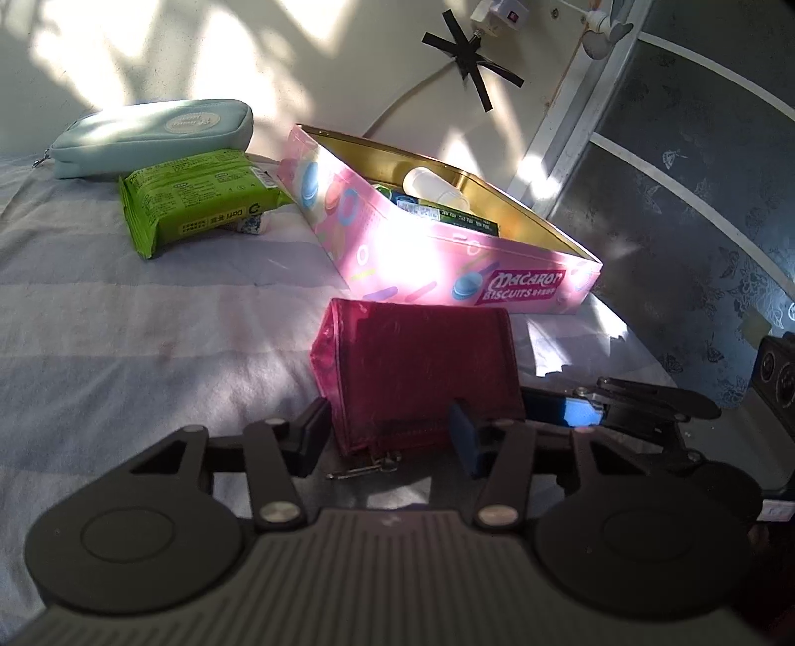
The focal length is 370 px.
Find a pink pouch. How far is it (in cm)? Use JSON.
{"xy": [416, 366], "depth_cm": 15.1}
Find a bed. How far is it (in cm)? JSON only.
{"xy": [149, 322], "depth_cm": 16.9}
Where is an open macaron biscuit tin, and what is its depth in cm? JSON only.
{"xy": [447, 259], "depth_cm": 25.4}
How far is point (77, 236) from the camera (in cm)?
19.1
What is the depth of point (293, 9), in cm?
33.1
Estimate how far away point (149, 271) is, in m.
0.20
